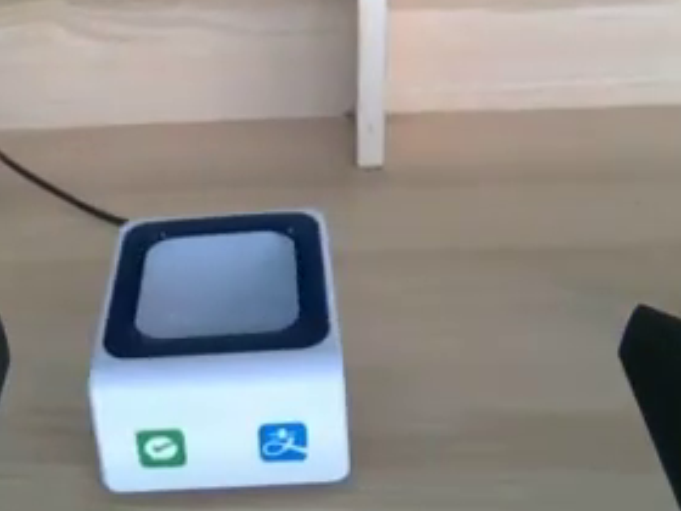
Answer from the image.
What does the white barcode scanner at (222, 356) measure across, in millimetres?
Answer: roughly 91 millimetres
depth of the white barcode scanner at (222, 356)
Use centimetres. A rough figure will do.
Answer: About 29 centimetres from the camera.
